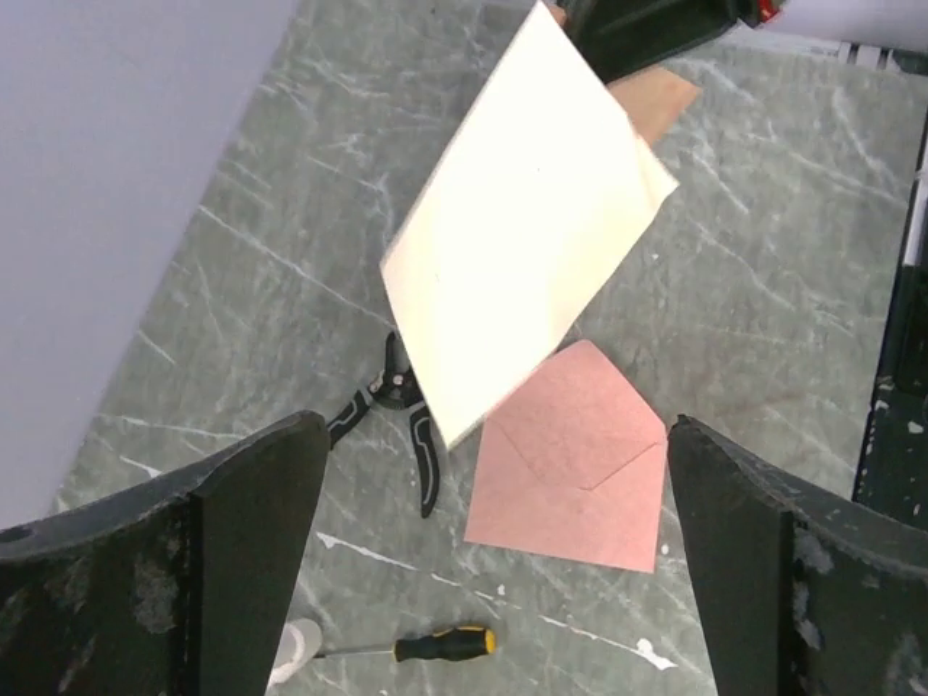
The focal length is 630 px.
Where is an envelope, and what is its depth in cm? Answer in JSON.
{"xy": [570, 470], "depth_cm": 55.2}
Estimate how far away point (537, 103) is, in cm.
21.9
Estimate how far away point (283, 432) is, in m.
0.125
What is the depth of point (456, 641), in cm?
50.4
